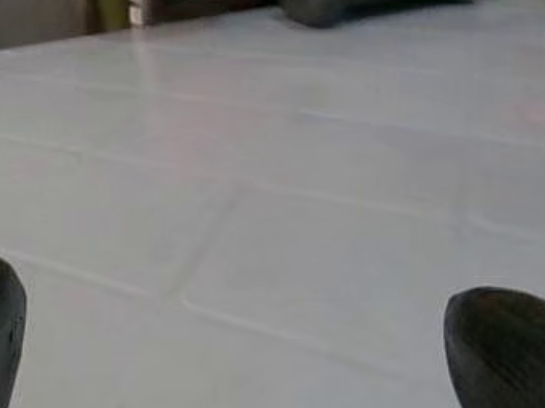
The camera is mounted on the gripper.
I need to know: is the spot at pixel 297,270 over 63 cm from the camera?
no
